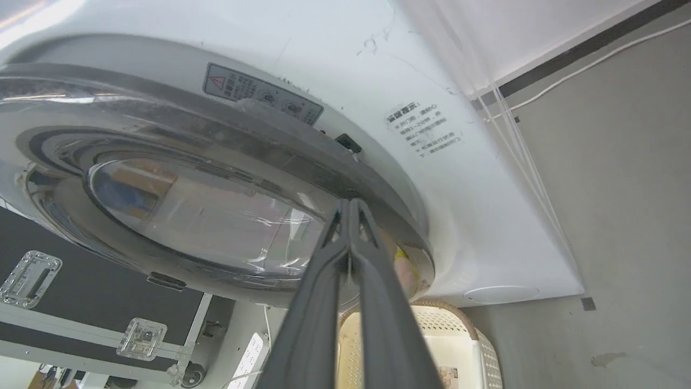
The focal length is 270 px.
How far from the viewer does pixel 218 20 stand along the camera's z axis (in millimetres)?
133

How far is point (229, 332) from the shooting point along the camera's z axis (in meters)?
1.156

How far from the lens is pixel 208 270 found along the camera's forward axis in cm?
44.9

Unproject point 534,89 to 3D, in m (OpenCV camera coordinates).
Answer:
(0.495, -0.263, 0.676)

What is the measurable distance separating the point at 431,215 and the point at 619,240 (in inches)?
16.39

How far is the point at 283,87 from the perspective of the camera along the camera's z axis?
6.26 inches

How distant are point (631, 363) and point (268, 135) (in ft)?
1.846

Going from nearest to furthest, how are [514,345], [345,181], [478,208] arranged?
[345,181], [478,208], [514,345]

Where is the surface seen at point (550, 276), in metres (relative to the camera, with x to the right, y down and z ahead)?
(0.274, 0.114, 0.344)

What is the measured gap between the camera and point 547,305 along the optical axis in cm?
44.9

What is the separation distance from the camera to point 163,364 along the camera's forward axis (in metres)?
1.032

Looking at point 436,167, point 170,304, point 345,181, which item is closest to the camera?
point 345,181

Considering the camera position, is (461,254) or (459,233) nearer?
(459,233)

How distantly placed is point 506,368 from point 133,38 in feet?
2.071

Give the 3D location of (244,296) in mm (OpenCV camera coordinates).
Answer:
(-177, 188, 471)

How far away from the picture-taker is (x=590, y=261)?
1.434ft

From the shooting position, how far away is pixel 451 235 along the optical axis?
0.919 feet

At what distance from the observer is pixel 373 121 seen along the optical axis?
17.2 cm

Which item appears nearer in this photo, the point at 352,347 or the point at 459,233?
the point at 459,233

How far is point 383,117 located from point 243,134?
0.088m

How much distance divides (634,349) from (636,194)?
0.252 metres

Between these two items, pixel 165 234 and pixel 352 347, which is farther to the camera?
pixel 352 347
